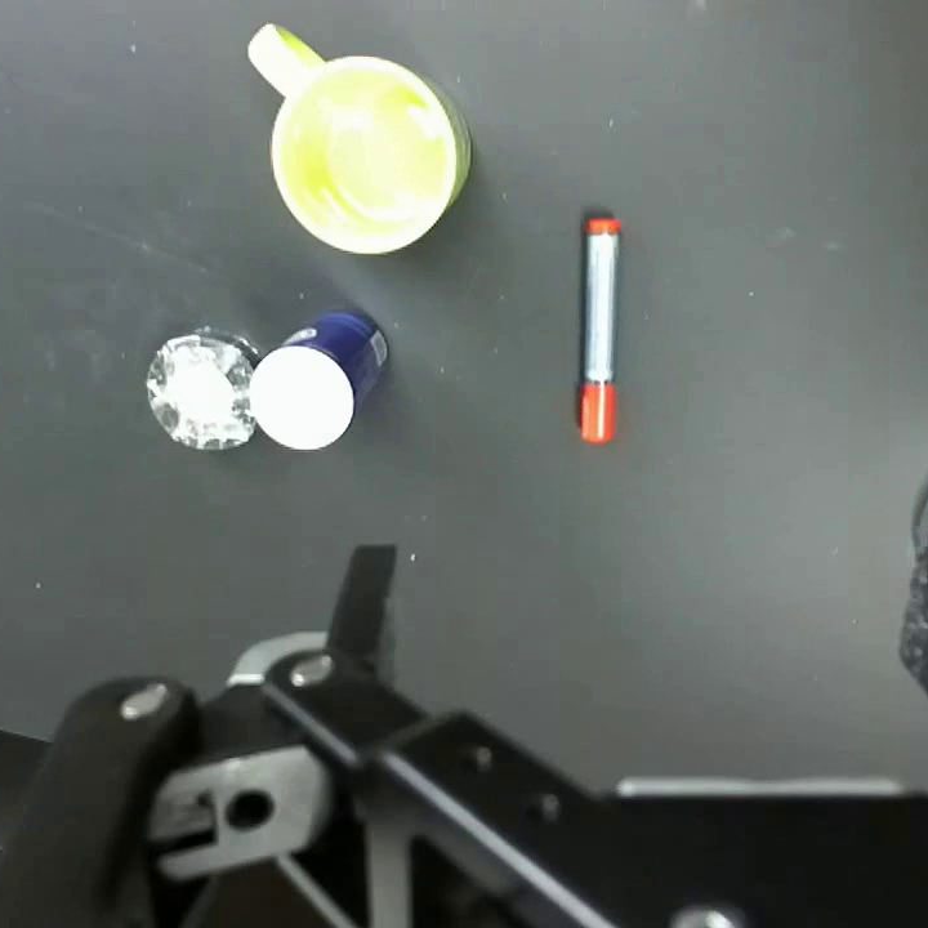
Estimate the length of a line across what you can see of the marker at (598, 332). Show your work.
True size ≈ 13.0 cm
Opposite edges: (597, 442), (601, 218)
Size in pixels = sqrt((601 - 597)^2 + (442 - 218)^2) = 224 px
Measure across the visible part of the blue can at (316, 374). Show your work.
True size ≈ 4.9 cm
Opposite edges: (275, 349), (360, 402)
Size in pixels = sqrt((360 - 275)^2 + (402 - 349)^2) = 100 px
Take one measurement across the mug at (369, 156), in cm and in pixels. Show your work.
True size ≈ 9.1 cm
Opposite edges: (273, 126), (462, 185)
Size in pixels = sqrt((462 - 273)^2 + (185 - 126)^2) = 198 px
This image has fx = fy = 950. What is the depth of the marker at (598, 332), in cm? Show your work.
Distance from the camera = focal length * true size / size in pixels = 950 * 13.0 / 224 = 55.1 cm
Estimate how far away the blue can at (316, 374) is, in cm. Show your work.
Distance from the camera = focal length * true size / size in pixels = 950 * 4.9 / 100 = 46.5 cm
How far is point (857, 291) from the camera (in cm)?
53.9
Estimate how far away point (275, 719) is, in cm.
11.0
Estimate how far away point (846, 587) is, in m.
0.61
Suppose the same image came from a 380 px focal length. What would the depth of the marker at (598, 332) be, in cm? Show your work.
Distance from the camera = focal length * true size / size in pixels = 380 * 13.0 / 224 = 22.1 cm
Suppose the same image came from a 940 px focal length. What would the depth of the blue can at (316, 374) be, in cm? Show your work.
Distance from the camera = focal length * true size / size in pixels = 940 * 4.9 / 100 = 46.1 cm
